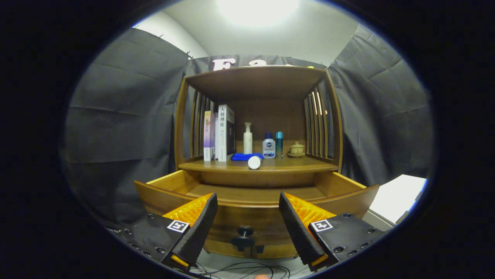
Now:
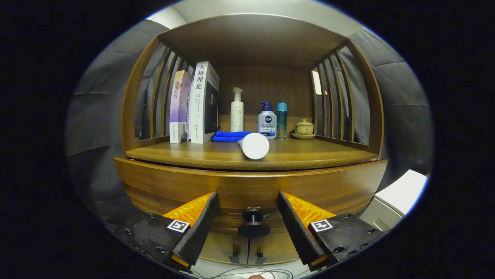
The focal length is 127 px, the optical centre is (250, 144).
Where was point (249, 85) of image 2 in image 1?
[257, 116]
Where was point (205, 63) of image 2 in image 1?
[225, 106]
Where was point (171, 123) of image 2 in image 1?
[205, 148]
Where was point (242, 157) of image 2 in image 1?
[248, 168]
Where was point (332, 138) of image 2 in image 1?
[316, 155]
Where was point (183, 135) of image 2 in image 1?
[212, 155]
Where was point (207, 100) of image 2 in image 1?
[228, 133]
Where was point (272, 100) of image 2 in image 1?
[272, 129]
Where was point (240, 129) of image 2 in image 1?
[250, 152]
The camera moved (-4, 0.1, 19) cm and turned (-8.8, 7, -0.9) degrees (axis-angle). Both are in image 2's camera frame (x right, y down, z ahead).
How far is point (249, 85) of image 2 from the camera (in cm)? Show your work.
Same point in image 1: (257, 116)
Lens distortion: too large to triangulate
Estimated depth ≈ 47.8 cm
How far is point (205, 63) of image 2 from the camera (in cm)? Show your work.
Same point in image 1: (225, 106)
Lens distortion: too large to triangulate
Estimated depth ≈ 26.7 cm
